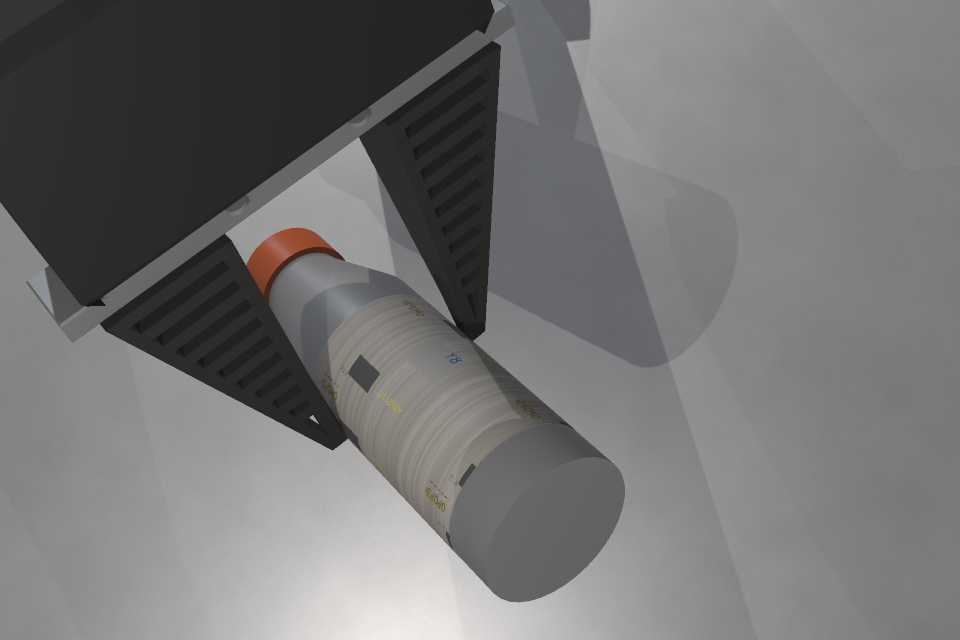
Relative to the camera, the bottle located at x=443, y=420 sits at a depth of 0.332 m.
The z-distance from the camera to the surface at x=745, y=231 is 0.595 m.
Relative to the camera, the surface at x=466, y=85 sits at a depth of 0.320 m.
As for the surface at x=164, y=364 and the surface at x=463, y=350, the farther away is the surface at x=164, y=364.
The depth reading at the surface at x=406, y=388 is 0.342 m.
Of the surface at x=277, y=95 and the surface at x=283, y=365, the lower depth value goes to the surface at x=277, y=95.
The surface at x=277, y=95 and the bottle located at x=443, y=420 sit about 0.093 m from each other.
